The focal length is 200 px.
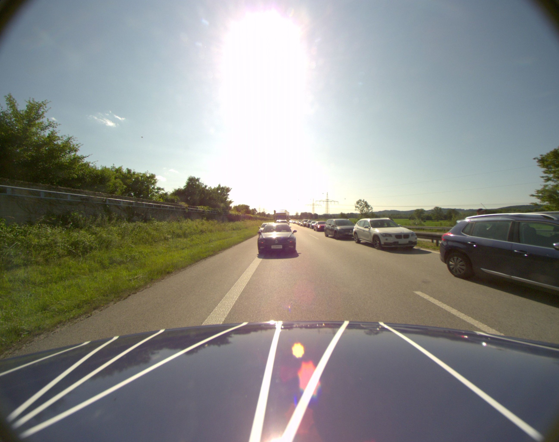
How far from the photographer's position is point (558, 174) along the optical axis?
17126mm

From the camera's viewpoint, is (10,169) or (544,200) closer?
(10,169)

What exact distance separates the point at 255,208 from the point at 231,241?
48956 millimetres

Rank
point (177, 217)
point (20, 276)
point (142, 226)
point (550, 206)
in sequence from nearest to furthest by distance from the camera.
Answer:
1. point (20, 276)
2. point (142, 226)
3. point (177, 217)
4. point (550, 206)

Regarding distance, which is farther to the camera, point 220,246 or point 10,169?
point 220,246

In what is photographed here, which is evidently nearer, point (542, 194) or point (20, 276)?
point (20, 276)

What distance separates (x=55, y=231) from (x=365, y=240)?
44.4 ft

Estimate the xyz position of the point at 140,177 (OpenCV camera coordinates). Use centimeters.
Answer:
(-1004, -324, 1407)

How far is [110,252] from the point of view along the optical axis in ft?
25.8

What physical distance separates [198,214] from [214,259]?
40.8 feet

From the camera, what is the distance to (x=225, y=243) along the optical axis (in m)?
14.2

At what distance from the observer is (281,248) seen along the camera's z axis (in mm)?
8721

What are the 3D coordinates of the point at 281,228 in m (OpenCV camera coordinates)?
(0.05, 0.27, 10.65)

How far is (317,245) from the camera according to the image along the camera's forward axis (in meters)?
13.0

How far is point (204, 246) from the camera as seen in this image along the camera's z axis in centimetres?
1398

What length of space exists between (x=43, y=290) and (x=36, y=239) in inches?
86.3

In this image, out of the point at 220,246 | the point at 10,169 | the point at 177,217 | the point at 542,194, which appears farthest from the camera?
the point at 542,194

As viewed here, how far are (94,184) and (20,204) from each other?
3853 millimetres

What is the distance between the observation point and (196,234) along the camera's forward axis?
15739 mm

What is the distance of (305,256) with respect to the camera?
29.1ft

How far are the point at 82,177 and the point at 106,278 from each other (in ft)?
20.9

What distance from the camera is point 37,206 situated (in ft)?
22.8

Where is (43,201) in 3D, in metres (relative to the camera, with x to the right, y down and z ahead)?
(-8.58, -0.80, 7.11)
